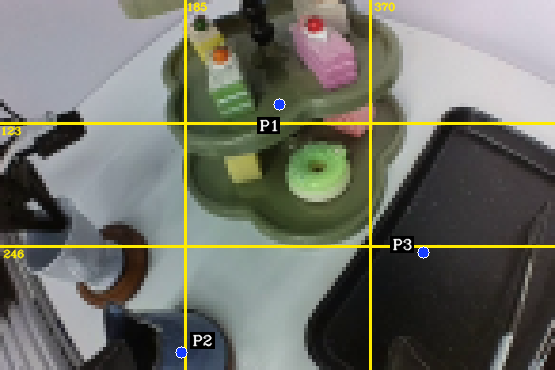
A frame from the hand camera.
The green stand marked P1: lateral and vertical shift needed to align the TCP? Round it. right: 2cm, up: 4cm
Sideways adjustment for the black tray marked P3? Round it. right: 16cm
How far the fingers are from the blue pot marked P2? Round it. ~16cm
